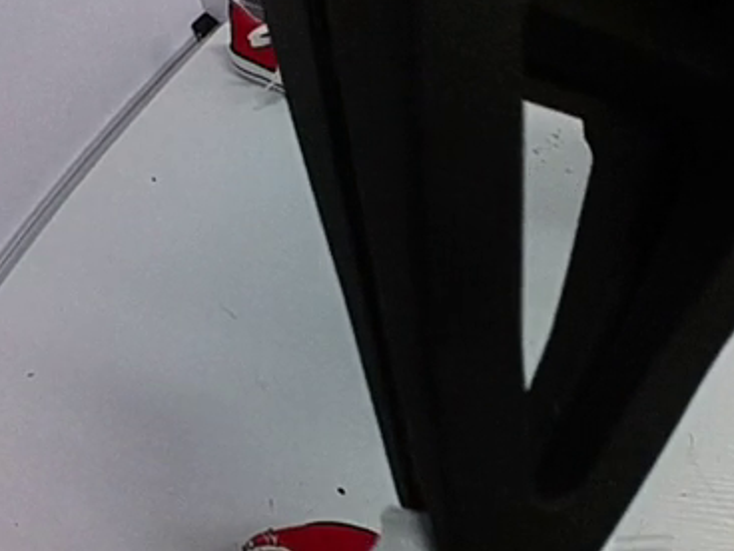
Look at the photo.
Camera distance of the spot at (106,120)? 719 millimeters or so.
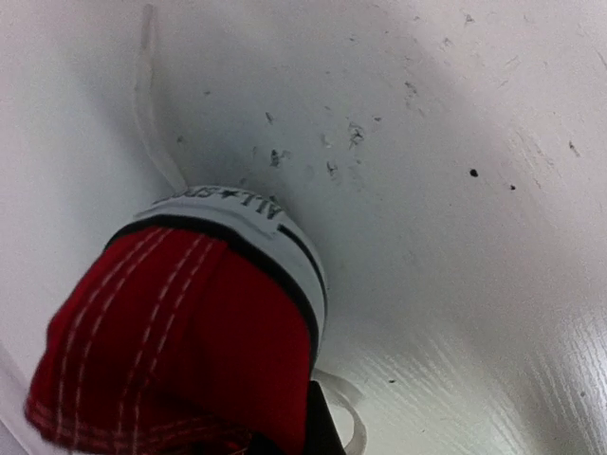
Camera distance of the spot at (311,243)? 103 millimeters or so.
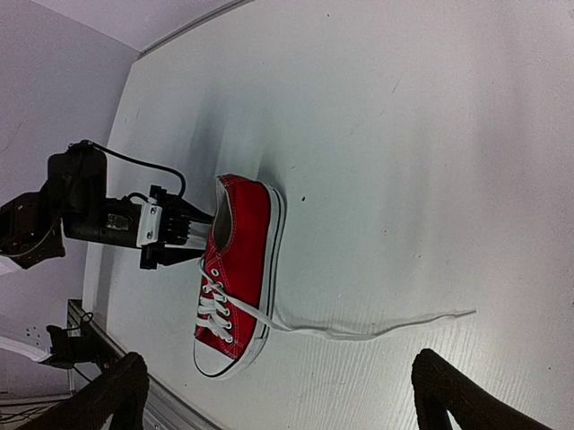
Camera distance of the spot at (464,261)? 238 millimeters or so.
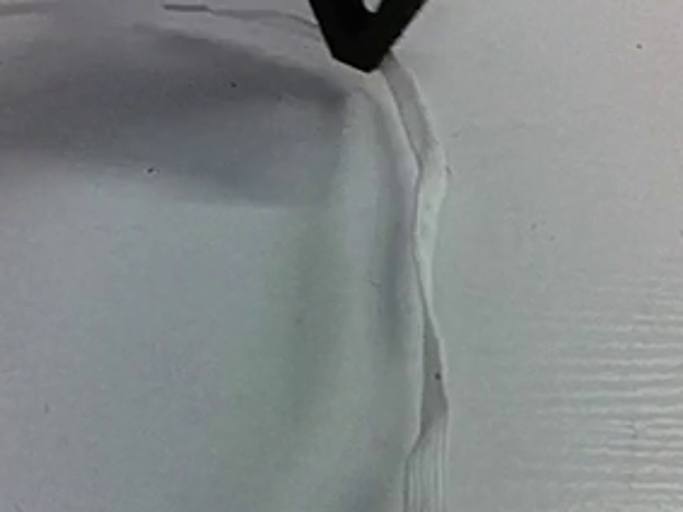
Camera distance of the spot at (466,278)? 222 millimeters or so.
